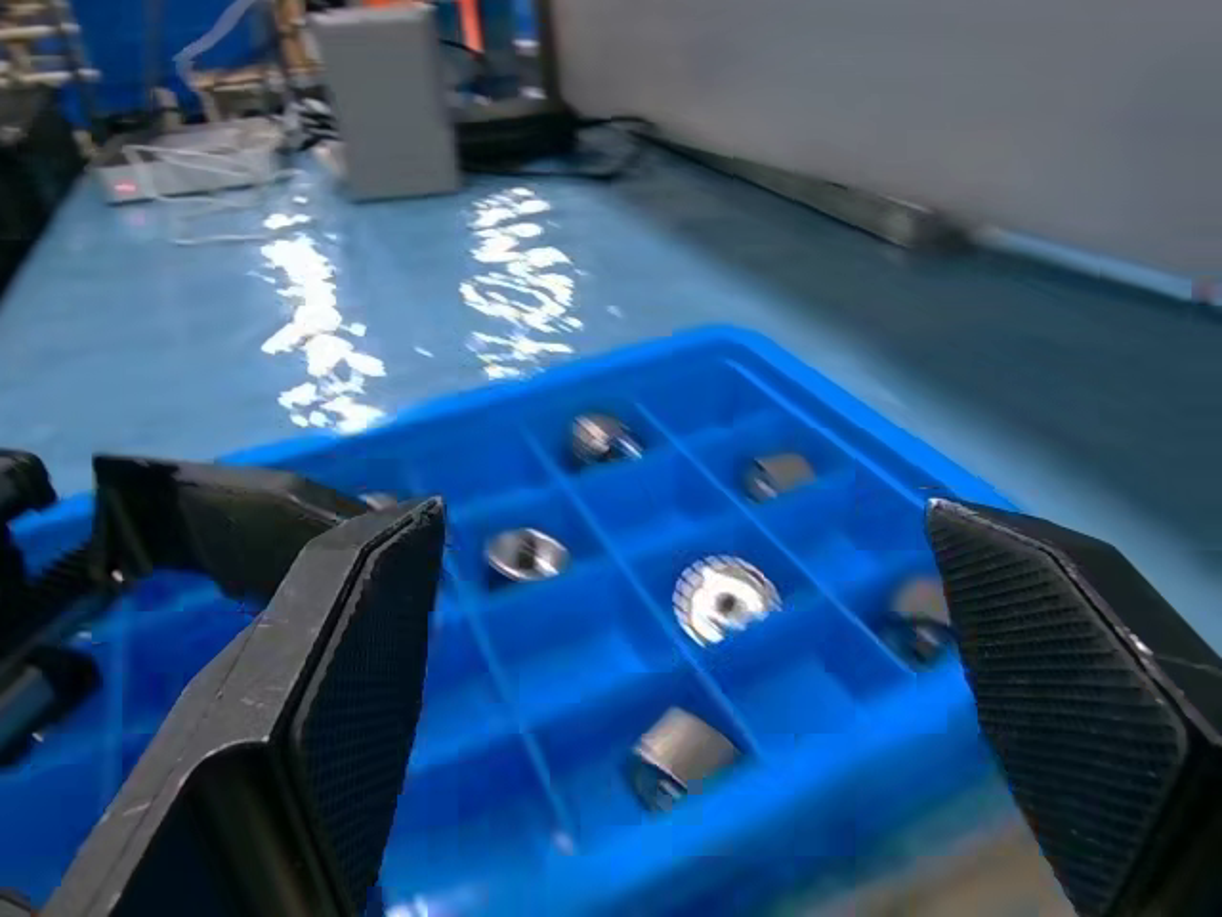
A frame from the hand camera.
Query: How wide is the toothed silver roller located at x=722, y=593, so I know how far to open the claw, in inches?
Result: 1.3 inches.
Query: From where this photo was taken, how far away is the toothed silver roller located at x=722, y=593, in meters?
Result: 0.258 meters.
